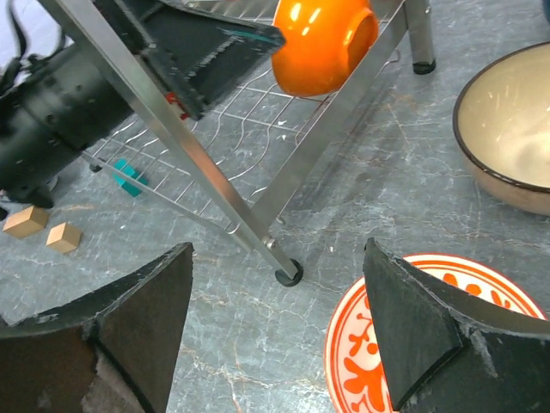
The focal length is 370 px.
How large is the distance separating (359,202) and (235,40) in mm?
170

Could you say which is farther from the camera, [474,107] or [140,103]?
[474,107]

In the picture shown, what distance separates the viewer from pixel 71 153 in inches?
9.58

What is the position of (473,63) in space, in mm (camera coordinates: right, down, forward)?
(197, -142, 363)

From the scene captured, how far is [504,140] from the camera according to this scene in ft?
0.913

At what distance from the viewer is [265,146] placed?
422mm

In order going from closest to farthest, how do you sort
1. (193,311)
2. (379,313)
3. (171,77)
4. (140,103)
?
(379,313) → (140,103) → (171,77) → (193,311)

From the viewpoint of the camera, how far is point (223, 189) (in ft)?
0.750

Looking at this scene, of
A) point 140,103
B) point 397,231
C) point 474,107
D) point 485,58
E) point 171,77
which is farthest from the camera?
point 485,58

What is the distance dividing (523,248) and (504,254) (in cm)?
1.3

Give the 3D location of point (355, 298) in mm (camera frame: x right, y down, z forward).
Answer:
(49, 56, 225)

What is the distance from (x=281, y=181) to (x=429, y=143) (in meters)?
0.149

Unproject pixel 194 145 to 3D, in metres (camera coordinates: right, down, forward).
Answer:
(-0.043, -0.033, 0.202)

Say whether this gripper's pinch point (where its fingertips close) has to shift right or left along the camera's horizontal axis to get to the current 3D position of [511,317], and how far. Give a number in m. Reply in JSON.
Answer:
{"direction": "right", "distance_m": 0.047}

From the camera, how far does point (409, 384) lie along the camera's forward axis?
0.314ft

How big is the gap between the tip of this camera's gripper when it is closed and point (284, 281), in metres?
0.169

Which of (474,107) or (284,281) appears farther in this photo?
(284,281)

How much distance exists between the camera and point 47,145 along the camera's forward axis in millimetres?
231

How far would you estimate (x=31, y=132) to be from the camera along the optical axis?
224mm

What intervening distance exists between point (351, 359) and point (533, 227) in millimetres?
163

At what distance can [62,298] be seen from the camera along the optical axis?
42.3 cm

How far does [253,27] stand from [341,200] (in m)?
0.166

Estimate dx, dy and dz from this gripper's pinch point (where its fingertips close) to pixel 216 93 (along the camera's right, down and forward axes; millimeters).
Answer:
(-38, -88, 85)

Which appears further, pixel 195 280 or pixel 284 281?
pixel 195 280

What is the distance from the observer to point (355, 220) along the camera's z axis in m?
0.321

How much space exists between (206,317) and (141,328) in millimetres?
247

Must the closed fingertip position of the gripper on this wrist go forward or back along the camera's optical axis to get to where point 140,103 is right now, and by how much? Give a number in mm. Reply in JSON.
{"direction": "forward", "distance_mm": 26}
